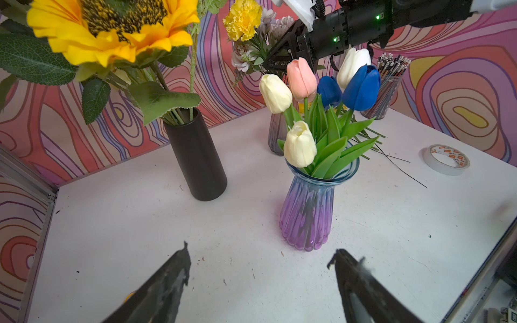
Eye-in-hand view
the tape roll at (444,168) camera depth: 47.2 cm
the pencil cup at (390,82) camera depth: 57.1 cm
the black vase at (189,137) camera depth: 34.3 cm
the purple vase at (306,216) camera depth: 30.0 cm
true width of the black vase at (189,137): 8.1 cm
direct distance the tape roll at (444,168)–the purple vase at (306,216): 44.7 cm
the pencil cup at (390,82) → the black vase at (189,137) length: 62.3 cm
